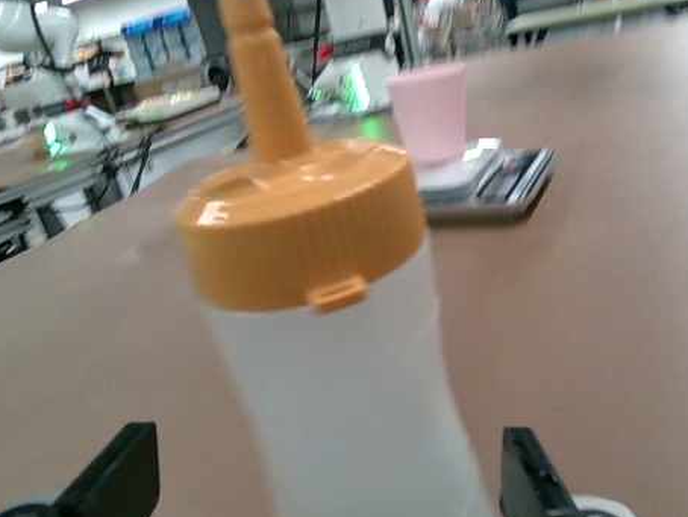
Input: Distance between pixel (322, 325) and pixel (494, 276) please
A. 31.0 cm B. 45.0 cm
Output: A.
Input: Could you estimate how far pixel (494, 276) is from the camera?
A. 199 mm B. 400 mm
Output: B.
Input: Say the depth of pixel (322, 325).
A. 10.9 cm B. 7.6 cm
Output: A.
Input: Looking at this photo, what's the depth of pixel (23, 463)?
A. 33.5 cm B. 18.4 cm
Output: A.
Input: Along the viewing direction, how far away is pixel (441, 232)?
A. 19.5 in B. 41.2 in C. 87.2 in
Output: A.
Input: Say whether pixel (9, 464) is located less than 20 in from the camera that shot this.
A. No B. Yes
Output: B.
